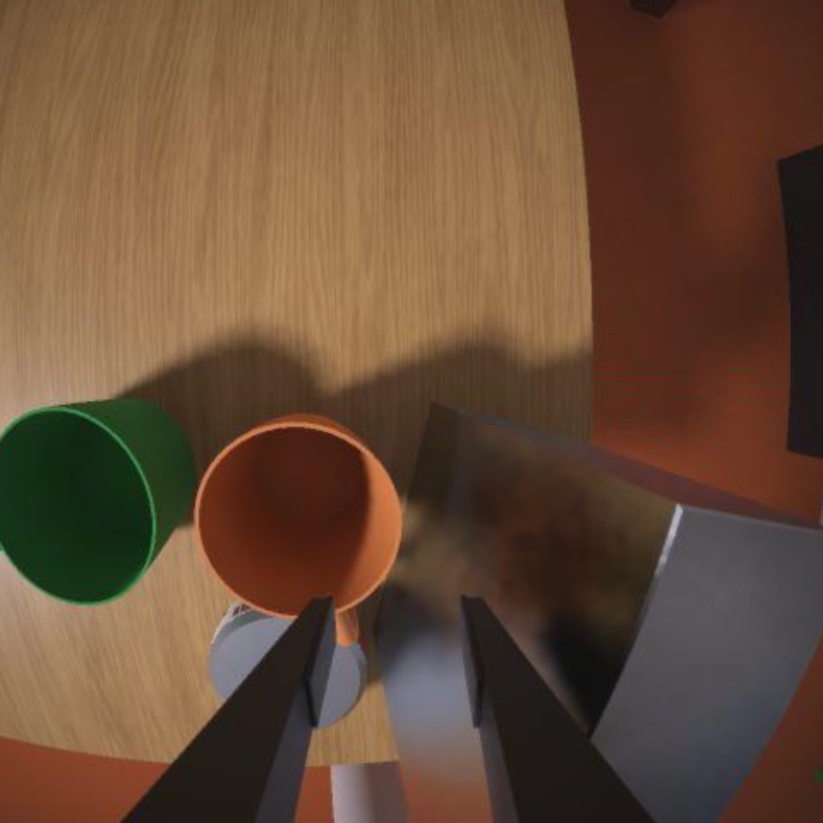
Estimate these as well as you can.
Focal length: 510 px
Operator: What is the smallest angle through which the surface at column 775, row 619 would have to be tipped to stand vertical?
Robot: 90°
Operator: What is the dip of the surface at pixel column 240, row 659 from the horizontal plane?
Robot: 0°
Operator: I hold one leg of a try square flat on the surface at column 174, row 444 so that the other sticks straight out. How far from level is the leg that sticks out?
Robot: 3°
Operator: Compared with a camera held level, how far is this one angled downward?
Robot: 79°
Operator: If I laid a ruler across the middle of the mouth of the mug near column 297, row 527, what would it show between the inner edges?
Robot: 0.070m
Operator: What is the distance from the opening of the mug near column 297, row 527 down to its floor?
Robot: 0.089m
